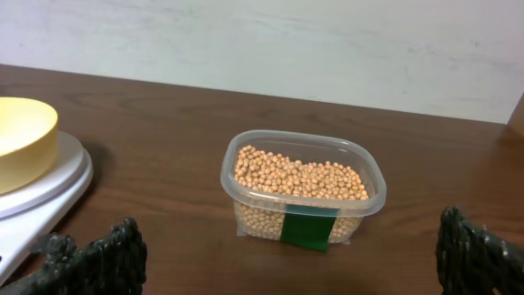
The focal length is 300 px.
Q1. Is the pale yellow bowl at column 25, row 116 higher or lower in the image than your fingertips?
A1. In the image, the pale yellow bowl at column 25, row 116 appears higher than the fingertips.

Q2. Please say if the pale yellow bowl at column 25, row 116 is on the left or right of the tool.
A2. Left, as far as I can tell.

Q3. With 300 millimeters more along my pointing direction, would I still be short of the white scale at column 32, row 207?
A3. no

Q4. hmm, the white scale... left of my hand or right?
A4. Left.

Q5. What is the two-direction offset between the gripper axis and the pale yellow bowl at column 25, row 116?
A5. Go 265 millimeters to the left and 31 millimeters down.

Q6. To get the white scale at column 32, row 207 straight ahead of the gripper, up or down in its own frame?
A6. To aim directly at the white scale at column 32, row 207, the end effector must shift, in its own frame, down.

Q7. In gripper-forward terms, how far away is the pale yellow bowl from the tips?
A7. Close to 210 millimeters.

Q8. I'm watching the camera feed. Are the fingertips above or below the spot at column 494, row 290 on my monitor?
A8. In the image, the fingertips are above the spot at column 494, row 290.

